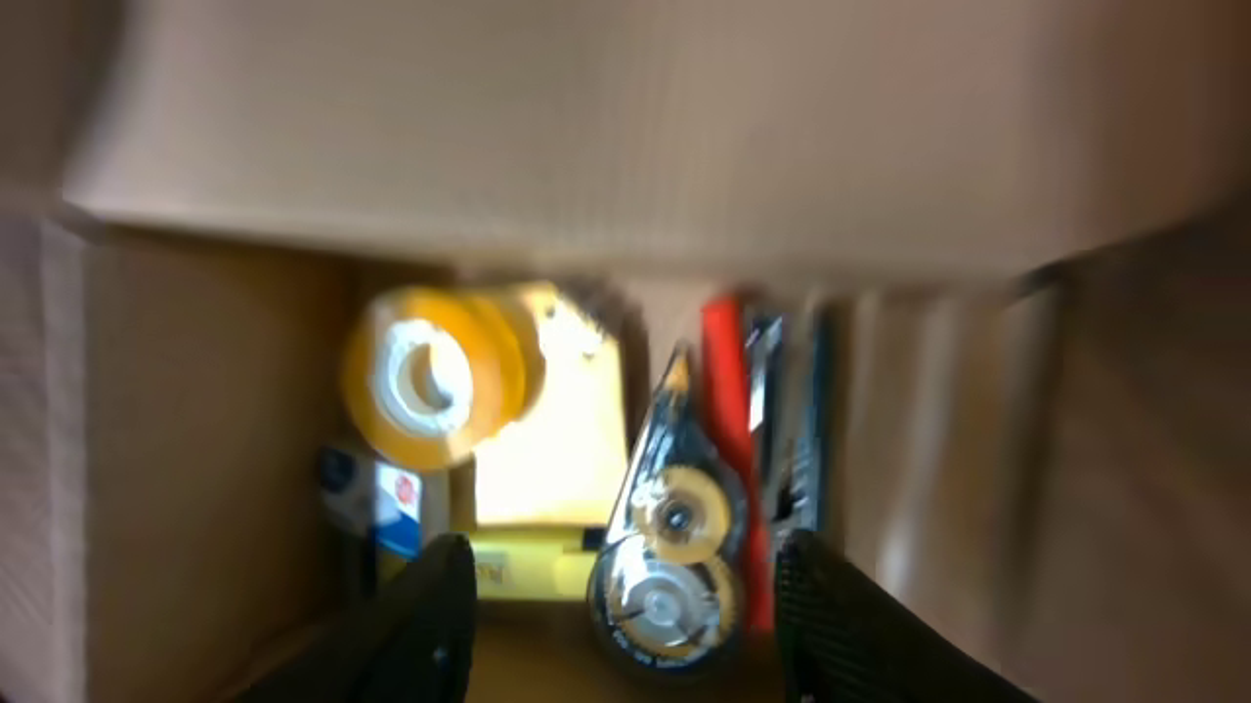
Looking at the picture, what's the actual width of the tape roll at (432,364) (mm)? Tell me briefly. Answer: Best guess: 60 millimetres.
